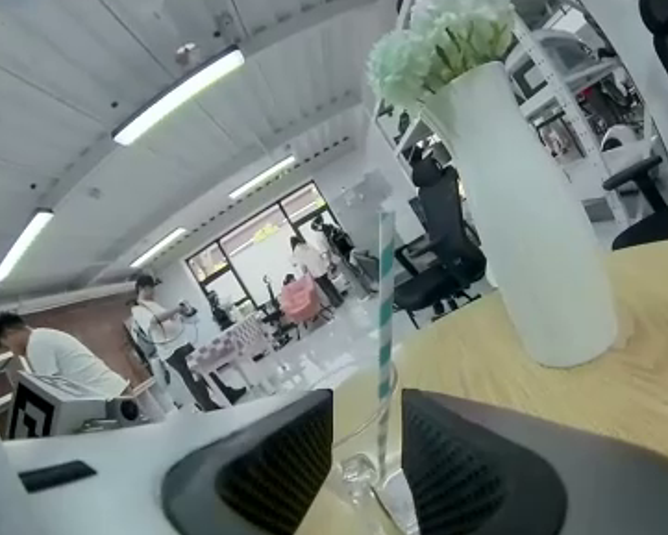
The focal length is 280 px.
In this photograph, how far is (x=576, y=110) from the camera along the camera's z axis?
26.85 inches

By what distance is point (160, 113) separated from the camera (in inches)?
74.16

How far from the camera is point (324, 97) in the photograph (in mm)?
3699

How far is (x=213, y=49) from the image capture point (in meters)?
1.957

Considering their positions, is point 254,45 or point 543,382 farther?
point 254,45

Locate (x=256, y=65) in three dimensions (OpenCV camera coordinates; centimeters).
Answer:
(-83.1, -201.8, 243.1)

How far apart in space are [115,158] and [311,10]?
2297 millimetres

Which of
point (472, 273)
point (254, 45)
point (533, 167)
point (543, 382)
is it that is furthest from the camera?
point (254, 45)

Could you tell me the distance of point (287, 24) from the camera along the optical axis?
201.3cm

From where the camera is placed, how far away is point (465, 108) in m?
0.163

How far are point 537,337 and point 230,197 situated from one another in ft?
15.178

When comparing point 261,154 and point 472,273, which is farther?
point 261,154

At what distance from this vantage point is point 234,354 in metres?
2.780

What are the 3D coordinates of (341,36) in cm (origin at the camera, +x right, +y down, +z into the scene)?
(2.2, -254.5, 254.4)

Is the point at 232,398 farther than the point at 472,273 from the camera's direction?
Yes

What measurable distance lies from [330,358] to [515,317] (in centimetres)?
297.0

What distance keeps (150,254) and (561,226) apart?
516.3cm

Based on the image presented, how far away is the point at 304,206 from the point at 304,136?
1170mm

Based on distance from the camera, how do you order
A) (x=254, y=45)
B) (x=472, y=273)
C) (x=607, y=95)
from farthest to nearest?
1. (x=607, y=95)
2. (x=254, y=45)
3. (x=472, y=273)

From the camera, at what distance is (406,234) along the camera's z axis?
531.6 cm

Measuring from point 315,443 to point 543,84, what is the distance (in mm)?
1439

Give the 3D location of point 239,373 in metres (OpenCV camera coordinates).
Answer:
(-1.231, 1.359, 3.478)

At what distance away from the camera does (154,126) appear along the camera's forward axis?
8.039ft
